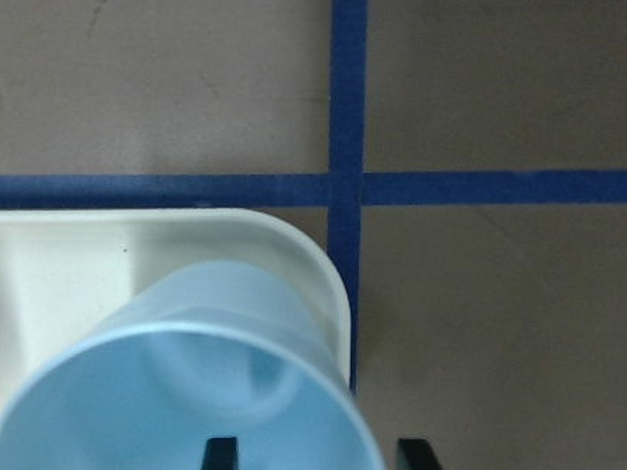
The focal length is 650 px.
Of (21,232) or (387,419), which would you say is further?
(387,419)

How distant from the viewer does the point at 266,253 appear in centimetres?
19.2

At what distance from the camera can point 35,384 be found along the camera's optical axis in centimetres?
12.4

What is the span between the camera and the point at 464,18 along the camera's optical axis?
0.183 m

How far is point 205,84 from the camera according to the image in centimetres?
18.4

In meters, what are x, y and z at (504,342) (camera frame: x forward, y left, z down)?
(0.206, -0.060, 0.034)

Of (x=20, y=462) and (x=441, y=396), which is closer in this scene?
(x=20, y=462)

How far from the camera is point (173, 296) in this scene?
153 mm

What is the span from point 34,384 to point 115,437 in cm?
4.8

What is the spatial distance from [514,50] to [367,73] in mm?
41

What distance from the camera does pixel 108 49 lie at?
0.181 m

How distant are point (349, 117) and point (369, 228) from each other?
0.033 m

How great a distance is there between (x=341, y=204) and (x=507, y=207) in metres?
0.049

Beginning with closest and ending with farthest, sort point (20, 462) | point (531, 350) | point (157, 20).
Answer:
point (20, 462) → point (157, 20) → point (531, 350)

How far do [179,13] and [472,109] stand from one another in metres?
0.087

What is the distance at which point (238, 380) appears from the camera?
0.201 metres

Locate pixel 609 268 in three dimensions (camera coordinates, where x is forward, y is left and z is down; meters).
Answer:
(0.201, -0.089, 0.010)

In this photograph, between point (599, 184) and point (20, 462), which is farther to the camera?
point (599, 184)

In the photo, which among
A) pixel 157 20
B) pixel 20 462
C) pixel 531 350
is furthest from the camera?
pixel 531 350

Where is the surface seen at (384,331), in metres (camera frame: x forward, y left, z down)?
(0.203, -0.022, 0.030)

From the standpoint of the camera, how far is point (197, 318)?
129 mm

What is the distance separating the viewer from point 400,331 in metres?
0.203
